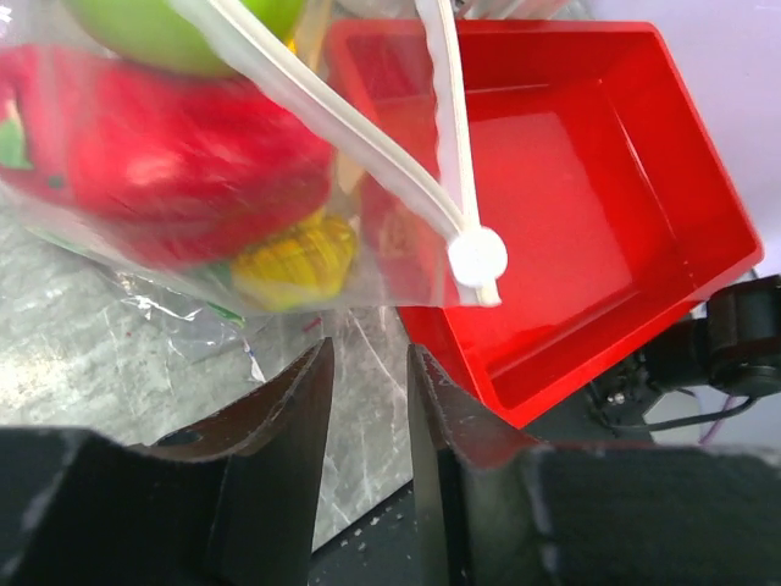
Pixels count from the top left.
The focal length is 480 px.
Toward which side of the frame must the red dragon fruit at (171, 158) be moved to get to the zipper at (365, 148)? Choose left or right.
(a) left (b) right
b
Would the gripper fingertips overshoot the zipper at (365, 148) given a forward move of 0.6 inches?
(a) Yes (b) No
b
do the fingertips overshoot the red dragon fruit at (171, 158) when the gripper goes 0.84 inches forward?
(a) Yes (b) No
b
